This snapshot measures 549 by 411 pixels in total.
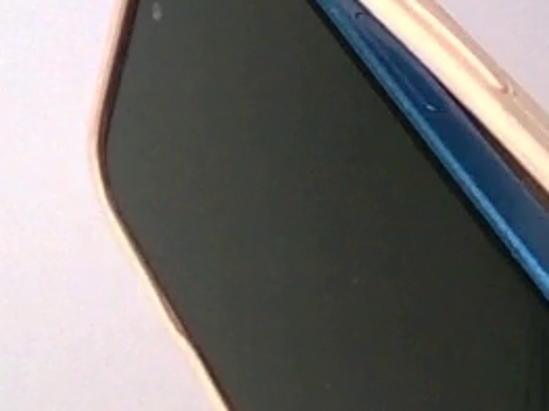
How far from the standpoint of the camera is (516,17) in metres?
0.42

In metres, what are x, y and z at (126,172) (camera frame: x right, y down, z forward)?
(-0.025, -0.005, 0.165)

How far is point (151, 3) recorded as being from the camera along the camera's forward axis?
0.15 metres

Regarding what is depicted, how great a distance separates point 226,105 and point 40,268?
269 mm

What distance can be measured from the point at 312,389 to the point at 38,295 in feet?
0.89

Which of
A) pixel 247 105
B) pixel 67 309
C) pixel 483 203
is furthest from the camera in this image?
pixel 67 309

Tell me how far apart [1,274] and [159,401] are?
8.1 centimetres

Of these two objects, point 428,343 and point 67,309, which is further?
point 67,309

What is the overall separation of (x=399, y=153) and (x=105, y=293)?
0.982ft

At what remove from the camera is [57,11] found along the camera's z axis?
1.300ft

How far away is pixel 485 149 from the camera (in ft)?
0.33

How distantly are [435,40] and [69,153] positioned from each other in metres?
0.30

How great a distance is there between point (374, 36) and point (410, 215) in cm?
2.1

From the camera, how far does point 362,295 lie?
119mm

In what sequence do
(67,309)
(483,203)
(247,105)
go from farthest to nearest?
(67,309), (247,105), (483,203)

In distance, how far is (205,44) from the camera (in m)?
0.14

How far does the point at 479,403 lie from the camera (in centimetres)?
10.4

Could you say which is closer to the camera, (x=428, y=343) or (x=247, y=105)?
(x=428, y=343)

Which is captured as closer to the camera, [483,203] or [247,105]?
[483,203]

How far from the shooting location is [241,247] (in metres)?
0.14

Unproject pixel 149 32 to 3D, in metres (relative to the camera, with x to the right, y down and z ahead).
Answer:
(-0.018, -0.026, 0.148)

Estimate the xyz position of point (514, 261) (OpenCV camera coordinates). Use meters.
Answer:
(0.026, 0.006, 0.094)

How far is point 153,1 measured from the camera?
145 mm
